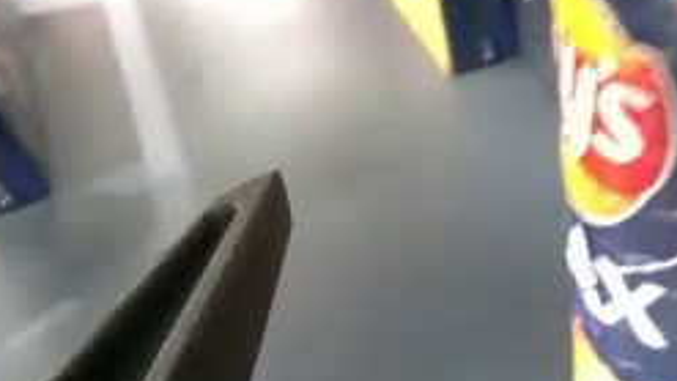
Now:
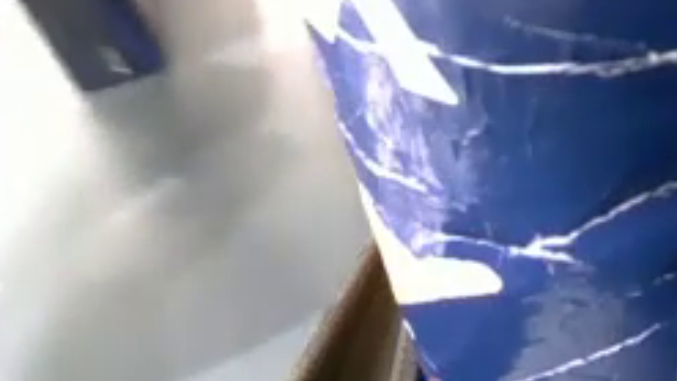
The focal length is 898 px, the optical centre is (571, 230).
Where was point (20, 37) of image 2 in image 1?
out of view
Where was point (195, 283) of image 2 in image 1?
out of view
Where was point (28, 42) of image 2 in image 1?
out of view
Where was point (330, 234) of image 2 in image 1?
hidden
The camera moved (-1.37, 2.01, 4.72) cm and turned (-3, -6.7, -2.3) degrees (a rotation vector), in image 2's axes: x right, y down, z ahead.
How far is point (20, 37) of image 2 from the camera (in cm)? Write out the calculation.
Match in image 1: out of view, so can't triangulate
Depth by eye ≈ 36.7 cm
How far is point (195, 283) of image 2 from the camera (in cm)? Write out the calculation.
Match in image 1: out of view, so can't triangulate
Depth by eye ≈ 27.0 cm
